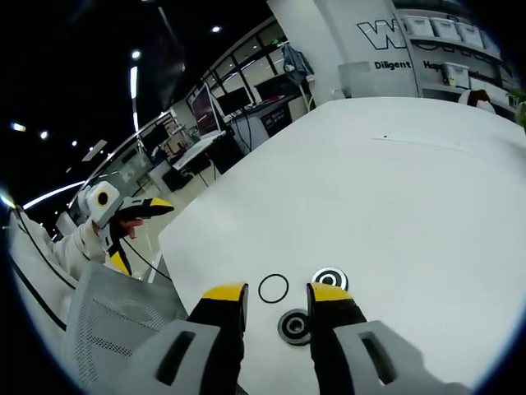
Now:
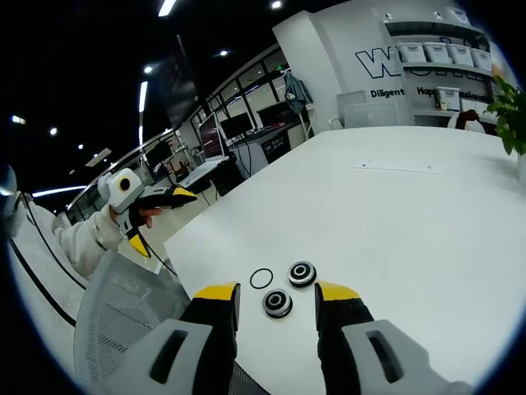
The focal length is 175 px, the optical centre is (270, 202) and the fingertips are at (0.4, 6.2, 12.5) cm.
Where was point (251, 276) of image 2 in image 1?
[260, 284]
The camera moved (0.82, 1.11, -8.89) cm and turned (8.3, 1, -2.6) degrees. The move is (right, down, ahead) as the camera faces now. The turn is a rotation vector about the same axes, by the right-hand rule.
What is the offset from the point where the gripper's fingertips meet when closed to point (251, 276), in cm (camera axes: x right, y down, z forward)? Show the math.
In image 1: (260, 284)
Lens distortion: small
Corrected for the turn = (260, 284) rotated by (-8.3, -1, 2.6) degrees = (251, 317)
Shift in y = 317 - 276 = 41 px
Pixels from centre = 317 - 202 = 115 px
Depth = (focal length * move down - pixels from centre * move ahead) / shift = (175 * 1.11 - 115 * (-8.89)) / 41 = (194.25 - (-1022.35)) / 41 = 1216.6 / 41 = 29.7 cm
Right of the camera ≈ -3.6 cm
Down from the camera ≈ 13.6 cm
From the fingertips = (right, down, depth) - fingertips = (-3.6, 13.6, 29.7) - (0.4, 6.2, 12.5) = (-4.0, 7.4, 17.2) cm
Between the fingers? no
